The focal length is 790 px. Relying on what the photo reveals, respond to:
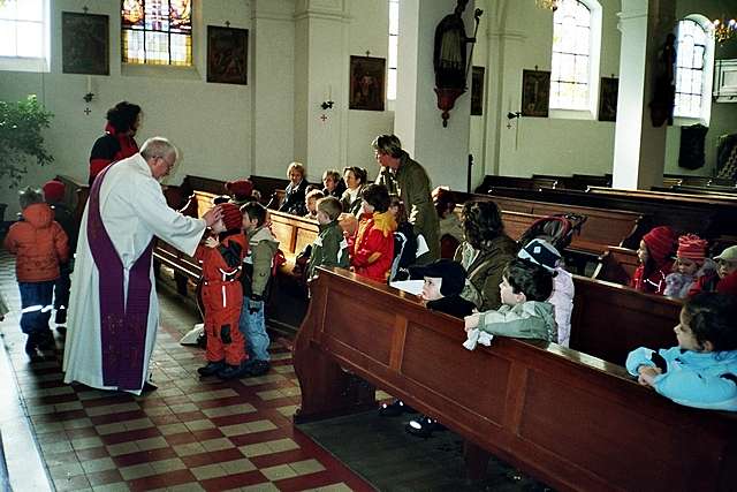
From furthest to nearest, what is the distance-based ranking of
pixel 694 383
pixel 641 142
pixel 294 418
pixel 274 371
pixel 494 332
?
1. pixel 641 142
2. pixel 274 371
3. pixel 294 418
4. pixel 494 332
5. pixel 694 383

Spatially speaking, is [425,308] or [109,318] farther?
[109,318]

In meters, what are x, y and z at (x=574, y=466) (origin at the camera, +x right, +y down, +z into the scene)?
(0.82, 0.88, 3.17)

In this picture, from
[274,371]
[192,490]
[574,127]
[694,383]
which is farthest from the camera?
[574,127]

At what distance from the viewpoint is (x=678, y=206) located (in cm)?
919

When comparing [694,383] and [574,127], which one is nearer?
[694,383]

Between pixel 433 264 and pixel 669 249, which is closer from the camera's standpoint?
pixel 433 264

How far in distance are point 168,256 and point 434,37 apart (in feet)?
15.5

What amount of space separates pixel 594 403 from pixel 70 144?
14.6m

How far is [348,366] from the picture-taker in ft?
16.0

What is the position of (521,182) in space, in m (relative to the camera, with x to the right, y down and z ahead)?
(3.55, -1.48, 18.42)

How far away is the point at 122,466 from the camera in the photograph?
4496mm

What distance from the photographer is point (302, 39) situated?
17109 millimetres

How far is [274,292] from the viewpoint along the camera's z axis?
7848 mm

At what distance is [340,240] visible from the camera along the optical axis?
6395mm

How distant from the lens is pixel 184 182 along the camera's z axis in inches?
627

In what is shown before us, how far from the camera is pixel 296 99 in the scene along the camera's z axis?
57.7 feet

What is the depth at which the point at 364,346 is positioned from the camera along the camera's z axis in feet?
15.5

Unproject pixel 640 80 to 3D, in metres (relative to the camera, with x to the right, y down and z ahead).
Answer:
(4.90, -2.98, 14.22)

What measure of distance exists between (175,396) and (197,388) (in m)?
0.22

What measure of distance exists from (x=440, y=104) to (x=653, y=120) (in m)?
5.28

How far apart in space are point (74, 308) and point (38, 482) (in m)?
1.76

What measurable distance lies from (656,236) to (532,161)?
14.8m
